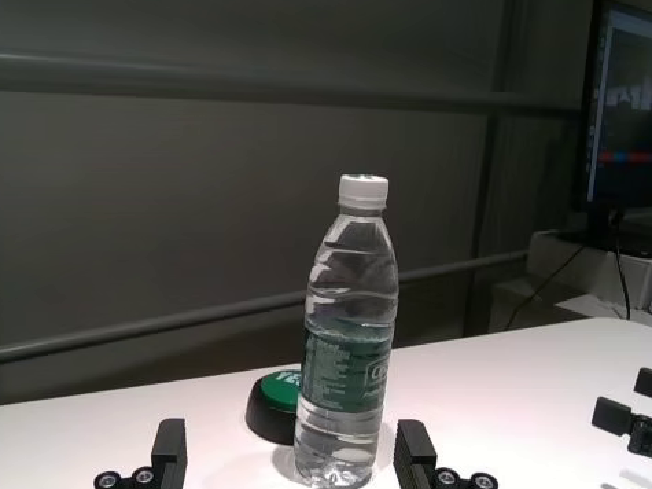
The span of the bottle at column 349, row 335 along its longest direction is 9 inches.
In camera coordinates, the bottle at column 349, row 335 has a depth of 14 inches.
